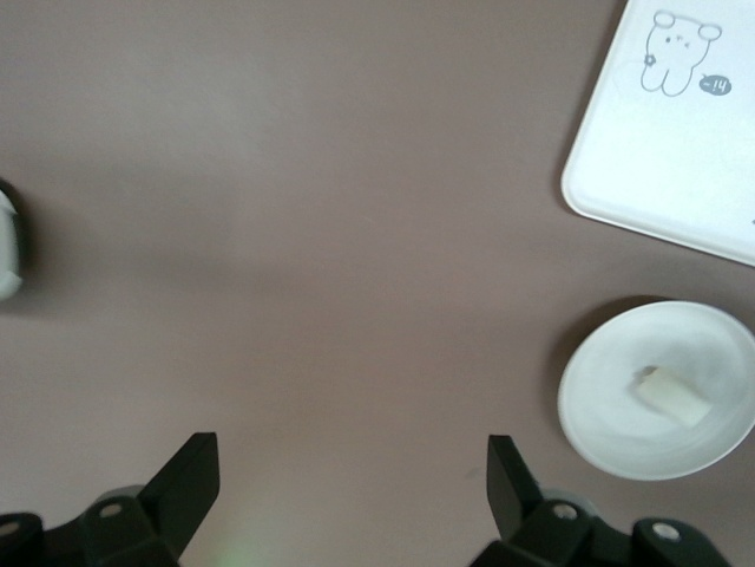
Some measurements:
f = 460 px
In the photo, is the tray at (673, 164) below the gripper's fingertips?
No.
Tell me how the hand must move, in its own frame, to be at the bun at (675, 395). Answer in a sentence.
In gripper coordinates, the offset from the fingertips to the bun at (675, 395) is 11.9 in right, 2.7 in down and 11.1 in forward.
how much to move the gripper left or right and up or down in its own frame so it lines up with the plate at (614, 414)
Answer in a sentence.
The in-plane displacement from the gripper axis to the plate at (614, 414) amounts to 10.3 in right and 4.0 in down.
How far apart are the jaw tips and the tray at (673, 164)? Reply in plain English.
Straight-line range from the fingertips to the tray at (673, 164): 16.8 in.
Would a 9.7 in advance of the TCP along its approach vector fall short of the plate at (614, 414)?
Yes.
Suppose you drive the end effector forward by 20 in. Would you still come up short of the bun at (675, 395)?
No.
